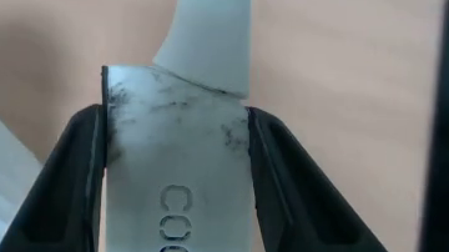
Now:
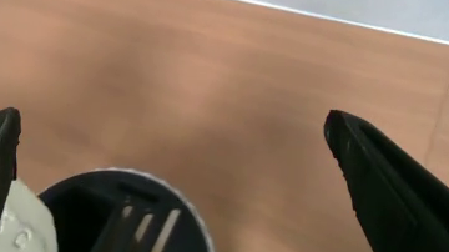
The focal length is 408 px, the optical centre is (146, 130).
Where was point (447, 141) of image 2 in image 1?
[276, 17]
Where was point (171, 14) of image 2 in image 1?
out of view
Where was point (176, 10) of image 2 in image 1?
out of view
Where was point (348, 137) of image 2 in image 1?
on the gripper
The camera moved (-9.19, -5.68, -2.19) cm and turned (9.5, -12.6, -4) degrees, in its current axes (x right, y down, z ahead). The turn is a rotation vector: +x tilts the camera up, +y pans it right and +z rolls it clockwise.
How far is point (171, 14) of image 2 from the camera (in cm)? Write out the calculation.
Same point in image 1: out of view, so can't triangulate
Depth ≈ 73.0 cm
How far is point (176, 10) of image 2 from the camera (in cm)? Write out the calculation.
Same point in image 1: out of view, so can't triangulate
Depth ≈ 72.8 cm
